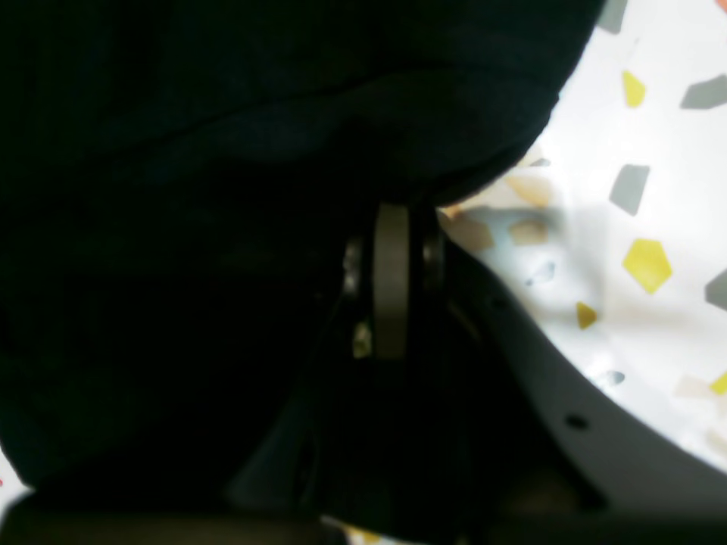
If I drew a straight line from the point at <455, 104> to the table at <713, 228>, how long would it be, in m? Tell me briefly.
The distance from the point at <455, 104> to the table at <713, 228> is 0.069 m.

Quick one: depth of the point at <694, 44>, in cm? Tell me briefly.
The point at <694, 44> lies at roughly 8.3 cm from the camera.

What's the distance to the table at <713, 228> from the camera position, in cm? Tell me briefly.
From the viewpoint of this photo, the table at <713, 228> is 9.2 cm away.

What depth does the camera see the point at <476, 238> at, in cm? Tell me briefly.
The point at <476, 238> is at a depth of 10.5 cm.

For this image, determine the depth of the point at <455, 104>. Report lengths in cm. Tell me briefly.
The camera is separated from the point at <455, 104> by 9.6 cm.

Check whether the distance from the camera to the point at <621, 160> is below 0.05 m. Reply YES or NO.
NO

